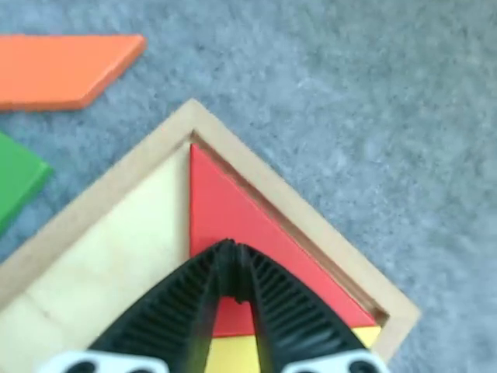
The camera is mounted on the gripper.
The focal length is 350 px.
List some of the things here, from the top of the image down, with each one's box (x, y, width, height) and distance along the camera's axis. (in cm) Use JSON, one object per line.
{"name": "orange puzzle piece", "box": [0, 35, 146, 75], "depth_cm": 12.1}
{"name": "wooden puzzle tray", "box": [0, 100, 419, 273], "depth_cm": 12.4}
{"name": "green puzzle piece", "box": [0, 133, 51, 100], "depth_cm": 11.6}
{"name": "red triangle block", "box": [189, 145, 187, 191], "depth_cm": 12.4}
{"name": "yellow puzzle piece", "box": [205, 326, 176, 47], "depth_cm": 11.8}

